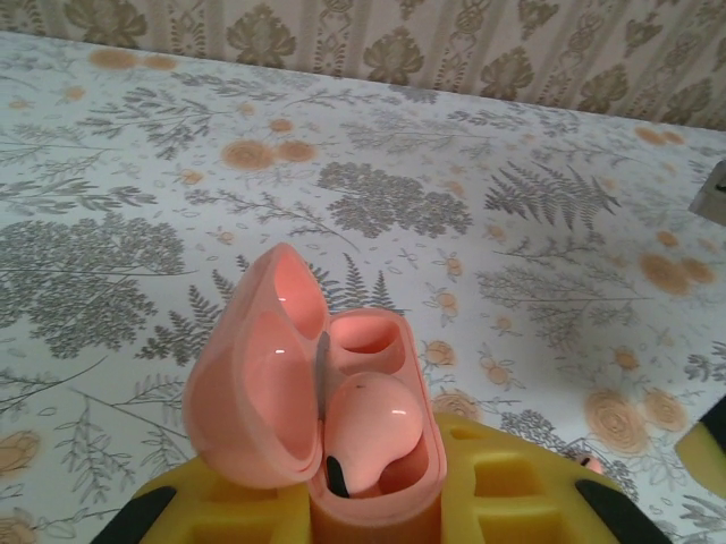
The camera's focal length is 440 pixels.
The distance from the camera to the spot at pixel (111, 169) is 32cm.
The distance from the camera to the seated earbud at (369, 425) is 6cm.
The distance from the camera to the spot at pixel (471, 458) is 7cm.
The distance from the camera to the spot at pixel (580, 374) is 29cm.
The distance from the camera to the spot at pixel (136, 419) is 21cm.
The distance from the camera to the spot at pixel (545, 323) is 31cm.
